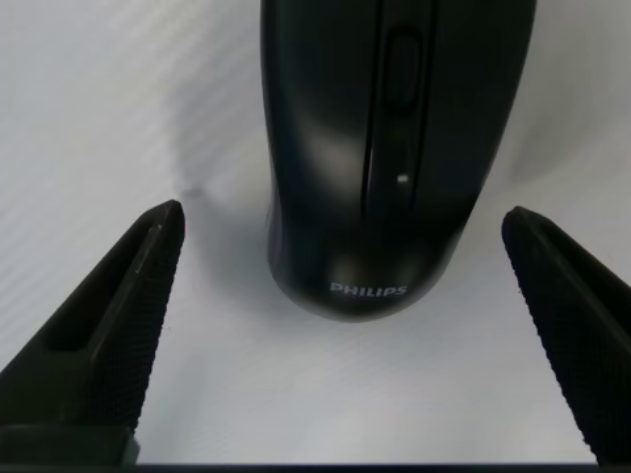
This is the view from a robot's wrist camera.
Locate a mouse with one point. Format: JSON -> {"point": [395, 145]}
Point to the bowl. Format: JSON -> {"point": null}
